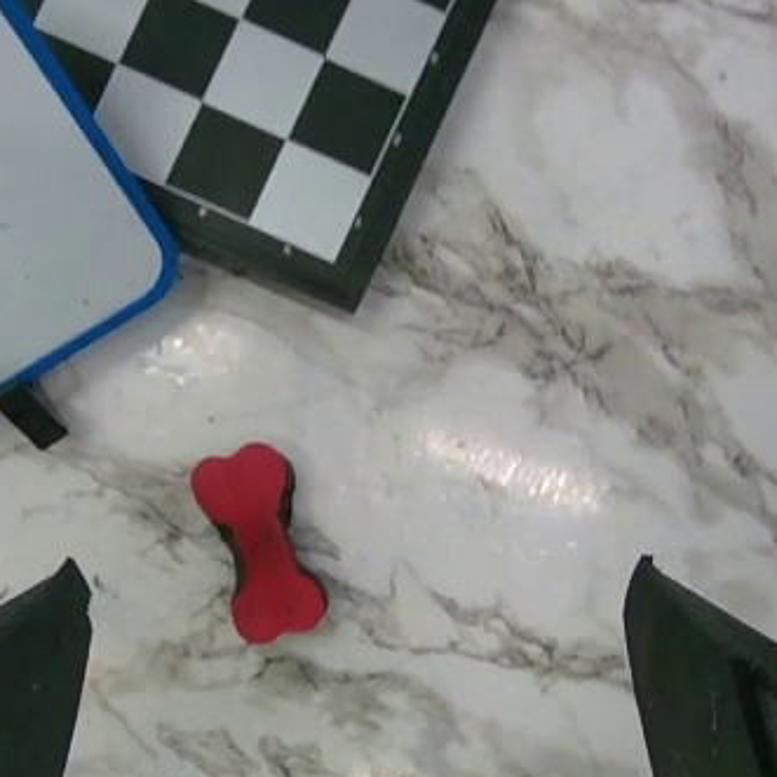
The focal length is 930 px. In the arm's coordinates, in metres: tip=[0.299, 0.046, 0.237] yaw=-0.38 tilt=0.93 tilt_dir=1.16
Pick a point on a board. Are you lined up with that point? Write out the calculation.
Board: pixel (266, 55)
Spot straight below the gripper: (362, 551)
Gap right in the image: about -0.035 m
Gap up in the image: about 0.191 m
Image right, in the arm's axes = (cos(yaw), sin(yaw)) = (cos(-0.38), sin(-0.38)) = (0.929, -0.371)
Image up, in the arm's axes = (-sin(yaw), cos(yaw)) = (0.371, 0.929)
Move = gap right * image right + gap up * image up = -0.035 * (0.929, -0.371) + 0.191 * (0.371, 0.929) = (0.038, 0.190) m
Target = tip + move = (0.299, 0.046) + (0.038, 0.190) = (0.337, 0.236) m
Distance to move = sqrt(0.038^2 + 0.190^2) = 0.194 m
Lined up (within 0.02 m)? 0.194 >= 0.02, so no
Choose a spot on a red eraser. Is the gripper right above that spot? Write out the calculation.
Red eraser: pixel (240, 489)
Spot straight below the gripper: (362, 551)
Gap right in the image: about -0.046 m
Gap up in the image: about 0.025 m
Image right, in the arm's axes = (cos(yaw), sin(yaw)) = (cos(-0.38), sin(-0.38)) = (0.929, -0.371)
Image up, in the arm's axes = (-sin(yaw), cos(yaw)) = (0.371, 0.929)
Move = gap right * image right + gap up * image up = -0.046 * (0.929, -0.371) + 0.025 * (0.371, 0.929) = (-0.033, 0.040) m
Target = tip + move = (0.299, 0.046) + (-0.033, 0.040) = (0.266, 0.086) m
Distance to move = sqrt((-0.033)^2 + 0.040^2) = 0.052 m
Lined up (within 0.02 m)? 0.052 >= 0.02, so no
